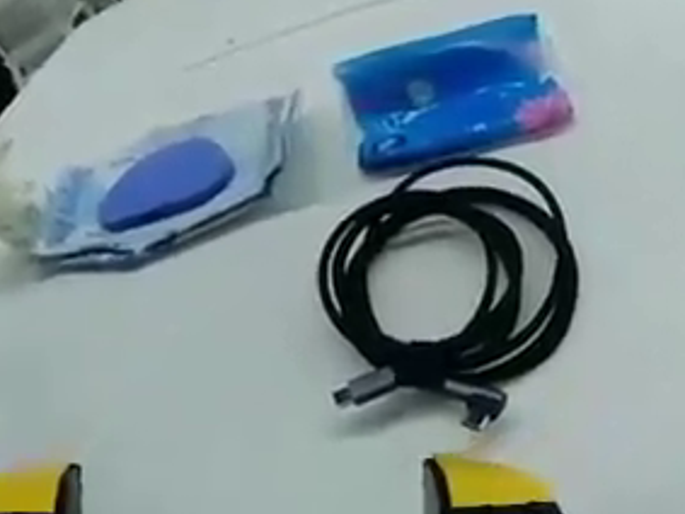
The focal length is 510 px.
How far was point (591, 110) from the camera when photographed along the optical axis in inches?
10.48

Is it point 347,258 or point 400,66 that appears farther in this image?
point 400,66

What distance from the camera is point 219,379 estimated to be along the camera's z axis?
229 millimetres

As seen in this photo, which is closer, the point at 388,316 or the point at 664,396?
the point at 664,396

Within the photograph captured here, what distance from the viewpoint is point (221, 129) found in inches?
13.93

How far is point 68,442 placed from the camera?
22.7cm

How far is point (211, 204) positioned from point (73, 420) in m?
0.154

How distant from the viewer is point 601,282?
198 millimetres

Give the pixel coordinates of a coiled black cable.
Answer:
(449,277)

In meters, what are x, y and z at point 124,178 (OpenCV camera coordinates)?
(-0.163, -0.060, 0.358)

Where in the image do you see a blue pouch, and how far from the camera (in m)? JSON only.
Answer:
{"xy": [453, 90], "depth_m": 0.284}

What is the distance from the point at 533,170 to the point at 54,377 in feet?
0.962

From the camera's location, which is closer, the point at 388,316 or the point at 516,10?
the point at 388,316

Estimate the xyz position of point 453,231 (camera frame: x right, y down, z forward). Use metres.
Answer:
(0.054, -0.012, 0.243)

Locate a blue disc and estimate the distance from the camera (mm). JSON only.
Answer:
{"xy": [165, 190], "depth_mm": 329}

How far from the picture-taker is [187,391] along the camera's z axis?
22.9cm

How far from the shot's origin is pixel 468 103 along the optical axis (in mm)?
281

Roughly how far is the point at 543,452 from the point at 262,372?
125 mm

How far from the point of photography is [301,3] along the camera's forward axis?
522 mm
